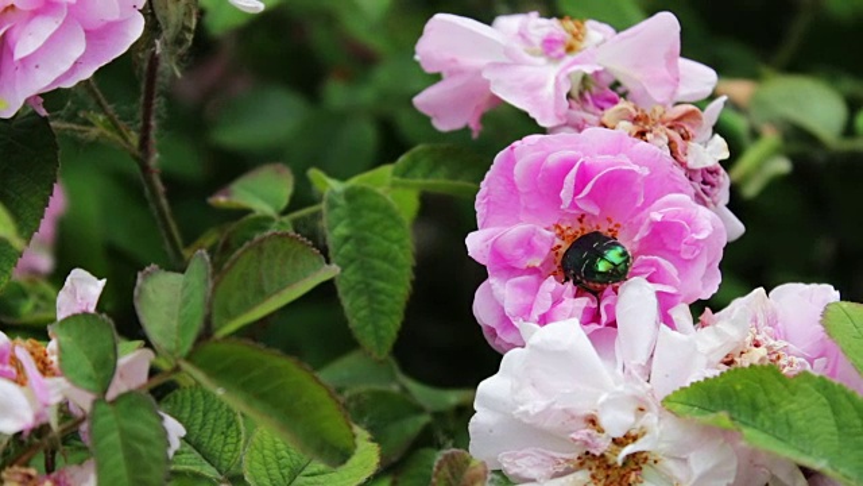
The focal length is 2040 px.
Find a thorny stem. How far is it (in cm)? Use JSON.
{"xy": [150, 161], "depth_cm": 52.2}
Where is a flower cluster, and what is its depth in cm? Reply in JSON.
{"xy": [581, 85], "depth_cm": 51.5}
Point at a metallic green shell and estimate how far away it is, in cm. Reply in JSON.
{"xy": [596, 261], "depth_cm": 46.0}
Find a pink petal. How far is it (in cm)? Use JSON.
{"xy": [645, 60], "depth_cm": 50.8}
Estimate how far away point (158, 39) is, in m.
0.484
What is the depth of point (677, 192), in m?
0.473
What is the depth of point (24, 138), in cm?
49.3
